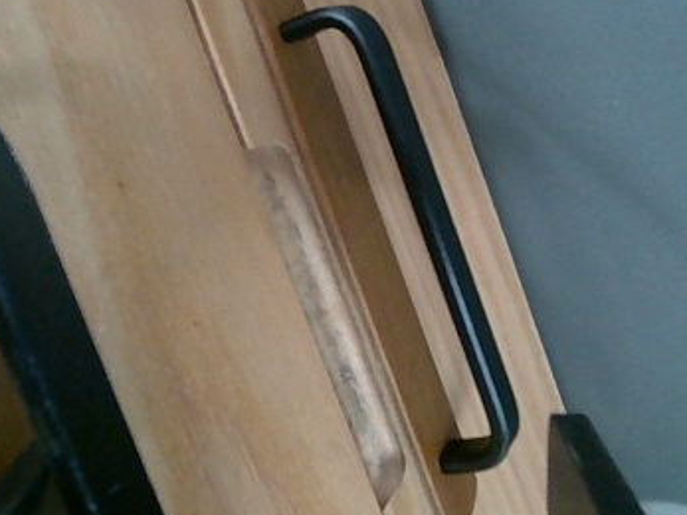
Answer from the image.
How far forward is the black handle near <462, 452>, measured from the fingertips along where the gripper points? Looks like 4.1 inches.
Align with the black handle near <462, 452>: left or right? The answer is right.
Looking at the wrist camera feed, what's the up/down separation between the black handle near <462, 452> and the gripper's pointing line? Approximately 2.4 inches down.
